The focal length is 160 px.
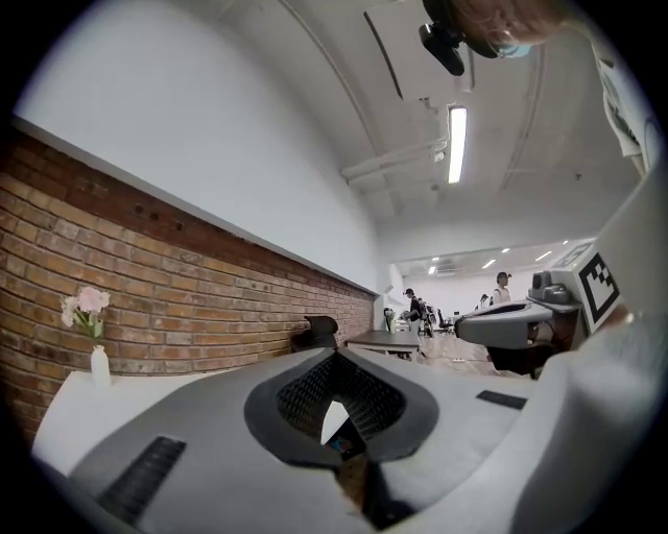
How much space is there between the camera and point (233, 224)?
643mm

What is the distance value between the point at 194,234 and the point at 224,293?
1.064 feet

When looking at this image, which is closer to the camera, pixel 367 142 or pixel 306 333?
pixel 306 333

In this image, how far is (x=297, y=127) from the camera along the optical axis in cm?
115.5

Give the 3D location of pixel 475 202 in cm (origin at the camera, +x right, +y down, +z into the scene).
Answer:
(296.8, -134.6, 251.8)

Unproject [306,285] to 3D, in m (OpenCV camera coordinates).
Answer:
(-0.234, 0.156, 1.287)

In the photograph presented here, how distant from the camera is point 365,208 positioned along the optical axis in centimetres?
285.5

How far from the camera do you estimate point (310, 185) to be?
1263mm

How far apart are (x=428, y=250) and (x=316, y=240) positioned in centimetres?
255.0

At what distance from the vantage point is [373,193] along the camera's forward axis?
271.3 cm

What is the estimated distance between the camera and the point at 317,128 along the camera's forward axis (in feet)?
4.935

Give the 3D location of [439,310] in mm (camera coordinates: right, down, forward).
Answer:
(4276, 1781, 5562)

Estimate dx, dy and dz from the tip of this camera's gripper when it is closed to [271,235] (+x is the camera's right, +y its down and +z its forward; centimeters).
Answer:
(-36.2, -23.1, 73.4)

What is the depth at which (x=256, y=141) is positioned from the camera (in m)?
0.755

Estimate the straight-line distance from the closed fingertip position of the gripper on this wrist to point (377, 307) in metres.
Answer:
3.074

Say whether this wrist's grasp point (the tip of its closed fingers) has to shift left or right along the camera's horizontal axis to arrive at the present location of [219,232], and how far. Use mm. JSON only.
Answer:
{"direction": "left", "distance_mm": 602}

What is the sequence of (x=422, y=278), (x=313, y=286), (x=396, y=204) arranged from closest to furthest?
(x=313, y=286) < (x=396, y=204) < (x=422, y=278)

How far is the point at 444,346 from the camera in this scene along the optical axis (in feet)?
11.414

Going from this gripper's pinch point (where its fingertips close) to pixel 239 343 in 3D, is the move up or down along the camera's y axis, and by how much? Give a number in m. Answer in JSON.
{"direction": "down", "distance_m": 0.355}

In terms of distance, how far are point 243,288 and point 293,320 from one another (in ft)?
1.509

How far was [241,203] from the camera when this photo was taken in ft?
2.228

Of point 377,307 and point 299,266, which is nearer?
point 299,266

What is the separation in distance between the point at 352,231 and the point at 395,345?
1453mm

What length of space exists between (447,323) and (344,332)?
5.768 meters

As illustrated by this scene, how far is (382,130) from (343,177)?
88.4cm

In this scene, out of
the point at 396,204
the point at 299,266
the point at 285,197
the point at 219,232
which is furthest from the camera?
the point at 396,204
